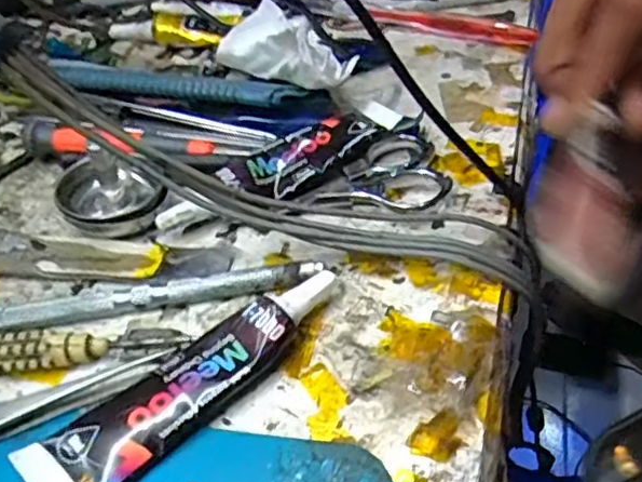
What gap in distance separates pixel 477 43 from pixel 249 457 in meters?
0.27

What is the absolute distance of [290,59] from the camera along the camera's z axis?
31.3 centimetres

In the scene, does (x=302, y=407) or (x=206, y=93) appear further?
(x=206, y=93)

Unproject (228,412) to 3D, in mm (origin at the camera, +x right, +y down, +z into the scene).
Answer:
(-29, 56, 220)

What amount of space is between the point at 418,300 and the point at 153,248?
110 mm

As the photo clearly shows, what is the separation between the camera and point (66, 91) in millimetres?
233

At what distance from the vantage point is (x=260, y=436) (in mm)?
211

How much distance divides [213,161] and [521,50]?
0.604 feet

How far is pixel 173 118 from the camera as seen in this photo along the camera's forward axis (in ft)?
1.09

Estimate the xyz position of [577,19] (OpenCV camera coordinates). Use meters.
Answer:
(0.075, -0.064, 0.184)

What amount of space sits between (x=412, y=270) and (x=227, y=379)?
0.08 m

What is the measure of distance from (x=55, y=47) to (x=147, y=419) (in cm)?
28.0

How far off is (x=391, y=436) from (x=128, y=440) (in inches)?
3.05

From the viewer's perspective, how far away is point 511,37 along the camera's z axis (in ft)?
1.20

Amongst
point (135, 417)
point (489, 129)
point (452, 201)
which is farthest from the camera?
point (489, 129)

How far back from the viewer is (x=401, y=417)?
20.7 centimetres

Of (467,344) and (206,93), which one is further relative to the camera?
(206,93)

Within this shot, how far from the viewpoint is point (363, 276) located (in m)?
0.26

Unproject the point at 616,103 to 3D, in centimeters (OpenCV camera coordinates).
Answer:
(8.2, -3.9, 17.3)

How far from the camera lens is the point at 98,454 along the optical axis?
20.7 centimetres

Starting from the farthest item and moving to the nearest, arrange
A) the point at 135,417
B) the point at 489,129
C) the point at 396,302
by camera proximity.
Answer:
the point at 489,129, the point at 396,302, the point at 135,417

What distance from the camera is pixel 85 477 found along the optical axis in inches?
8.05

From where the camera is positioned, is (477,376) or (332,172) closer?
(477,376)
